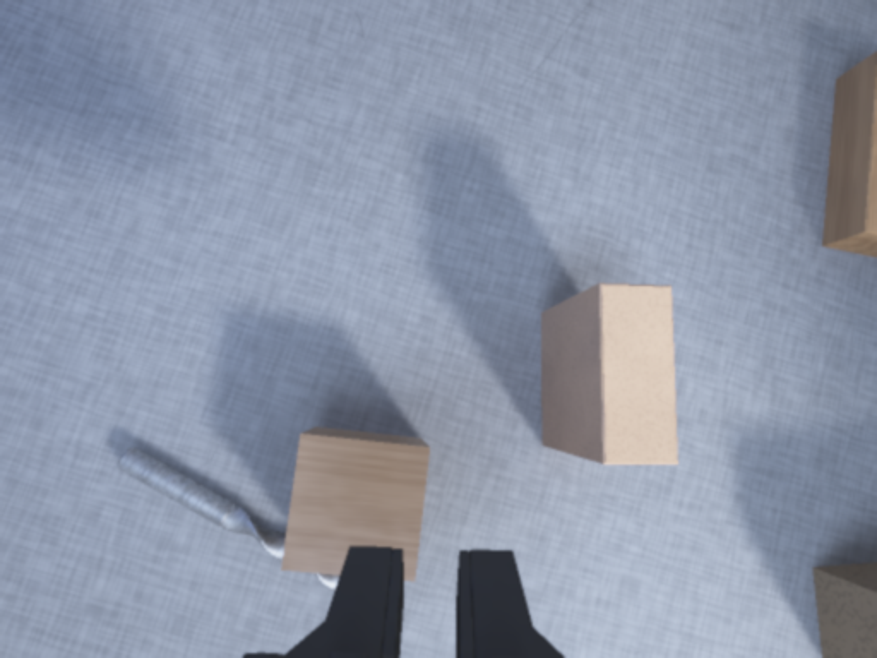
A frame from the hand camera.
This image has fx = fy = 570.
the move, not forward, that aims the claw at the box at (610,376)?
1: right 0.06 m, up 0.00 m
2: left 0.06 m, up 0.00 m

1: right 0.06 m, up 0.00 m

From the tips of the fingers, how far is it to the cube at (355,497)?
1: 0.04 m
2: 0.09 m
3: 0.19 m

2: 0.09 m

How far ahead of your fingertips is the drill bit, counting only the way the gripper faces?
1: 0.44 m
2: 0.09 m
3: 0.04 m
4: 0.20 m

2: 0.09 m

How far from the tips of my gripper is the spot at (864,451)?
1: 0.27 m
2: 0.14 m

1: 0.27 m

Quick one: lateral offset from the jaws to the spot at (225,168)?
1: left 0.10 m
2: right 0.10 m

1: left 0.10 m

